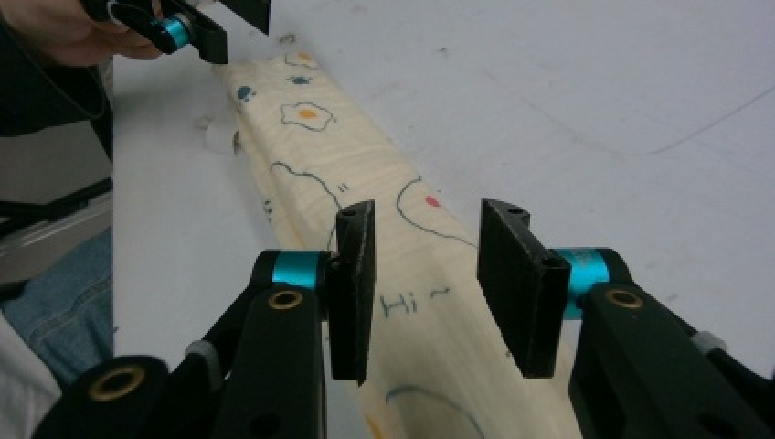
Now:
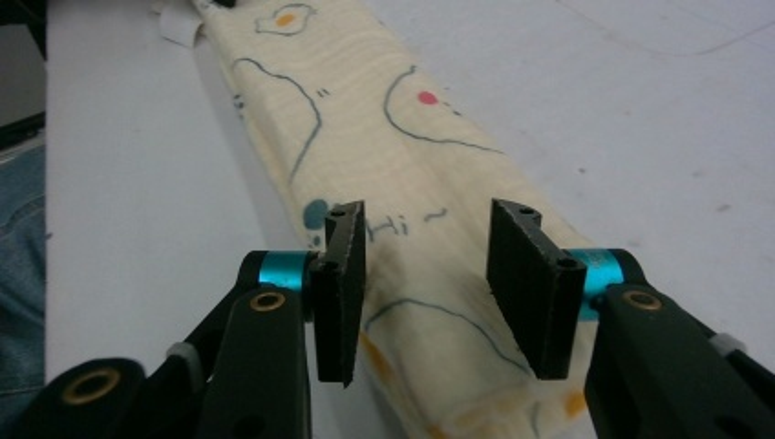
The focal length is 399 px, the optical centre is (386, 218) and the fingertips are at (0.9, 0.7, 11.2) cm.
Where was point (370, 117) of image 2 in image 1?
[384, 210]
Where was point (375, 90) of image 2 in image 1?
[389, 190]
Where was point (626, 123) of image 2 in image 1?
[590, 219]
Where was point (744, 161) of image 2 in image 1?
[691, 253]
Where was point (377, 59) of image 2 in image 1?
[390, 165]
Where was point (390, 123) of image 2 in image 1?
[402, 216]
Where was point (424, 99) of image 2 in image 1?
[430, 202]
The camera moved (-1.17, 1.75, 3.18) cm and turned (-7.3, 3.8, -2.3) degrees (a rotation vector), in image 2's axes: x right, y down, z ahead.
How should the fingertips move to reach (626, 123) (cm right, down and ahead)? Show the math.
In image 1: (590, 219)
Lens distortion: small
Corrected for the turn = (590, 219) rotated by (7.3, -3.8, 2.3) degrees = (560, 176)
Shift in x = 560 − 626 = -66 px
Pixels from centre = 560 − 386 = 174 px
Depth = (focal length × move right − pixels from centre × move ahead) / shift = (399 × (-1.17) − 174 × 3.18) / (-66) = (-466.83 − 553.32) / (-66) = -1020.15 / (-66) = 15.5 cm
Right of the camera = (x − centre x) × depth / focal length = (626 − 386) × 15.5 / 399 = 9.3 cm
Down from the camera = (y − centre y) × depth / focal length = (123 − 218) × 15.5 / 399 = -3.7 cm
Offset = (right, down, depth) − fingertips = (9.3, -3.7, 15.5) − (0.9, 0.7, 11.2) = (8.4, -4.4, 4.3) cm
If I closed now, would that point be between the fingertips? no
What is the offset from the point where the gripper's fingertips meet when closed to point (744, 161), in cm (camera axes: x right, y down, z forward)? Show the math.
In image 1: (691, 253)
Lens distortion: small
Corrected for the turn = (691, 253) rotated by (7.3, -3.8, 2.3) degrees = (649, 213)
Shift in x = 649 − 744 = -95 px
Pixels from centre = 649 − 386 = 263 px
Depth = (focal length × move right − pixels from centre × move ahead) / shift = (399 × (-1.17) − 263 × 3.18) / (-95) = (-466.83 − 836.34) / (-95) = -1303.17 / (-95) = 13.7 cm
Right of the camera = (x − centre x) × depth / focal length = (744 − 386) × 13.7 / 399 = 12.3 cm
Down from the camera = (y − centre y) × depth / focal length = (161 − 218) × 13.7 / 399 = -2.0 cm
Offset = (right, down, depth) − fingertips = (12.3, -2.0, 13.7) − (0.9, 0.7, 11.2) = (11.4, -2.7, 2.5) cm
If I closed now, would that point be between the fingertips? no
